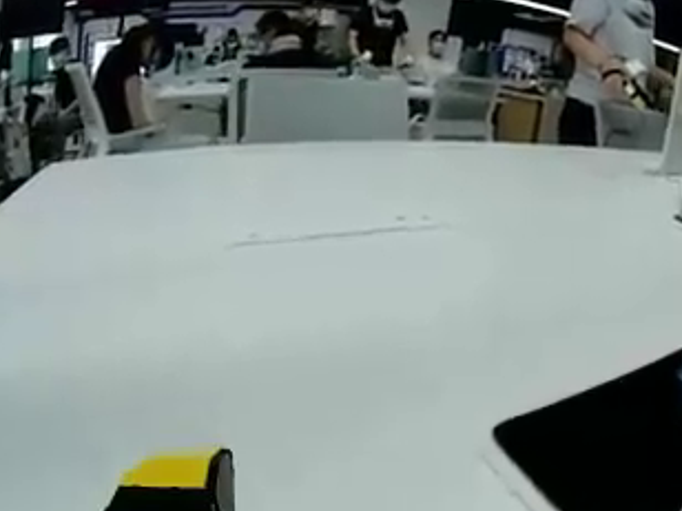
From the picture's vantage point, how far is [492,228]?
2.123 feet

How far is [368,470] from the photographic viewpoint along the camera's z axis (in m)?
0.257

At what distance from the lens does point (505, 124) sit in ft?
11.778

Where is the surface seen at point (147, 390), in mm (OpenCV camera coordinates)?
(-155, 97, 327)

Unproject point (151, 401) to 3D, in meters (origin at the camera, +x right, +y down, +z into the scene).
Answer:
(-0.147, 0.102, 0.316)

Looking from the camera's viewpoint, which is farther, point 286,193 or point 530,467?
point 286,193

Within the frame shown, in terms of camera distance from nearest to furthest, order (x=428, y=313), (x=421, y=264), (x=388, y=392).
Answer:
1. (x=388, y=392)
2. (x=428, y=313)
3. (x=421, y=264)

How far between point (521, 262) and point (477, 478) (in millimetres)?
347

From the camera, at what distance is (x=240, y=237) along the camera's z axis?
616mm

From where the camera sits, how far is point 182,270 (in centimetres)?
52.3

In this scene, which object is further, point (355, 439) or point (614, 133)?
point (614, 133)

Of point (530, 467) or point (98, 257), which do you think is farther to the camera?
point (98, 257)

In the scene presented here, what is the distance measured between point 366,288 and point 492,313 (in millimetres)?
129

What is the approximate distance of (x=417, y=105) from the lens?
9.342ft

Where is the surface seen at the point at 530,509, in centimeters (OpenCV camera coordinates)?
(9.4, 14.2, 21.4)

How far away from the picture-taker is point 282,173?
0.950 metres

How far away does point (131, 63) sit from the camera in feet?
6.614

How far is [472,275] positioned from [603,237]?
27.7 cm

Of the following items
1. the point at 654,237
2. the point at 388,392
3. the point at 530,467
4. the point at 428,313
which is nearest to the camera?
the point at 530,467

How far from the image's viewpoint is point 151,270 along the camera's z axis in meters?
0.525

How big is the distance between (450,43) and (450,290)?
3836mm

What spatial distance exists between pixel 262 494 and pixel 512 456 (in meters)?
0.151

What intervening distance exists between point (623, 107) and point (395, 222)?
1.227 m
